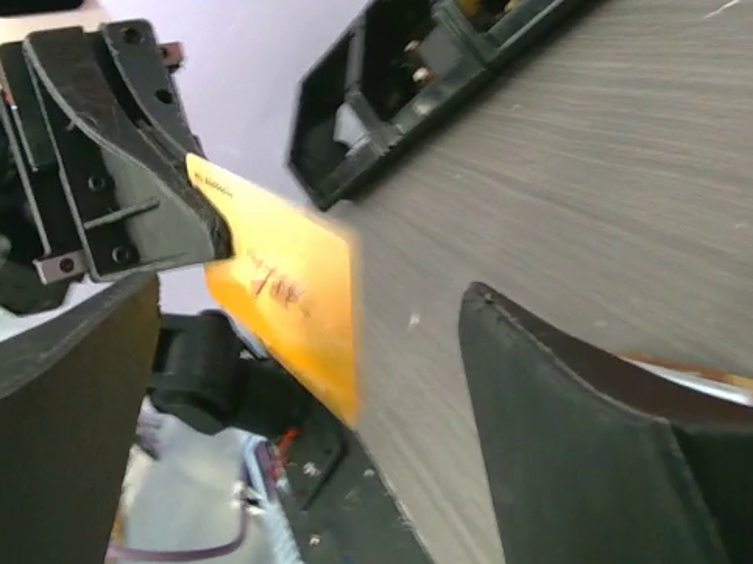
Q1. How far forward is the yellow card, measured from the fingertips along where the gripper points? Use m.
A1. 0.010 m

